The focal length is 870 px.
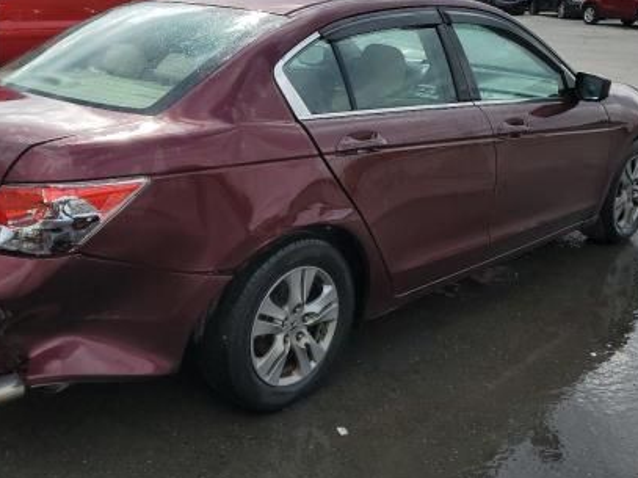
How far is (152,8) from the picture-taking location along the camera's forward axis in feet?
12.6

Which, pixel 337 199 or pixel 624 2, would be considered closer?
pixel 337 199

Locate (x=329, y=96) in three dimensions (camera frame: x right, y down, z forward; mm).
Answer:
(43, -553, 3357)

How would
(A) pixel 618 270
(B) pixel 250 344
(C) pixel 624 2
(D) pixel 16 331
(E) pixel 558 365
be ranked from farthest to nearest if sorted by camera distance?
(C) pixel 624 2 → (A) pixel 618 270 → (E) pixel 558 365 → (B) pixel 250 344 → (D) pixel 16 331

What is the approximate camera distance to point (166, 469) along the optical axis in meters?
2.93

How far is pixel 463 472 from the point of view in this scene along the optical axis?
304 centimetres

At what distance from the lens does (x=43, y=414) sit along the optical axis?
3.20 m

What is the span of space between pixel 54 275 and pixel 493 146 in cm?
219

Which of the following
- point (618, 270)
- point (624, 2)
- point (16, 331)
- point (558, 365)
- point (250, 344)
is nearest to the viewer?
point (16, 331)

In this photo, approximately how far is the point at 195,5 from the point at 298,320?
1.48 m

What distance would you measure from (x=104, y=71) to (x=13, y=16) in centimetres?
392

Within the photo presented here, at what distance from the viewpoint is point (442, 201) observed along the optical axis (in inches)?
147

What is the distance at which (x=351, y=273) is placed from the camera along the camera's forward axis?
3.52 metres

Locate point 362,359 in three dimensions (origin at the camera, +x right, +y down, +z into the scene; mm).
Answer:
(186, 517, 3805)

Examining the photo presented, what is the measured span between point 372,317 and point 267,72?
44.5 inches

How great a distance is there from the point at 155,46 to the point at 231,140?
765 millimetres

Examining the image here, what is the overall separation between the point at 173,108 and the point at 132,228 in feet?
1.64

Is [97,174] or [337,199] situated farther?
[337,199]

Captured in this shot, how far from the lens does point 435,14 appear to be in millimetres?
3927

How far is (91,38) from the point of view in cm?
372

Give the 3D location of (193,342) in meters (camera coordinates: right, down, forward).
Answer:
(-0.44, 0.36, 3.06)

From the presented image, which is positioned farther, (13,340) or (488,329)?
(488,329)

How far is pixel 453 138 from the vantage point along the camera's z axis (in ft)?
12.3
